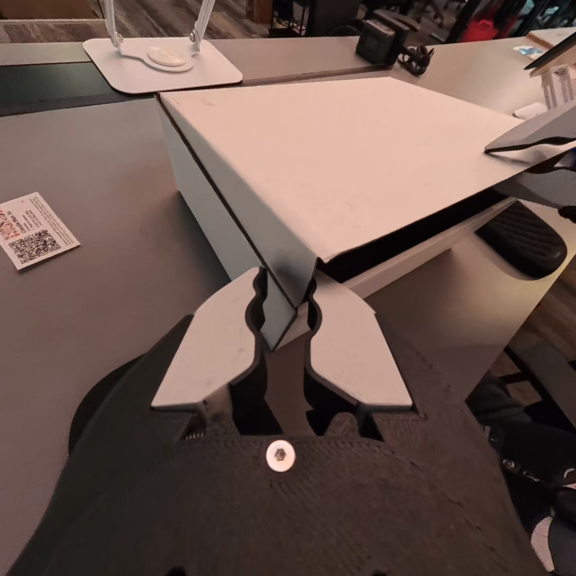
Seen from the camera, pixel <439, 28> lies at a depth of 3515 mm.
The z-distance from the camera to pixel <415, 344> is 267 mm.
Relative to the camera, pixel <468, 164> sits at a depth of 166 mm.
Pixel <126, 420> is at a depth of 60 mm.
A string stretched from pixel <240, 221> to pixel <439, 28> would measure 5496 mm.
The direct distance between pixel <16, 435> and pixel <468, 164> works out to 365 mm.
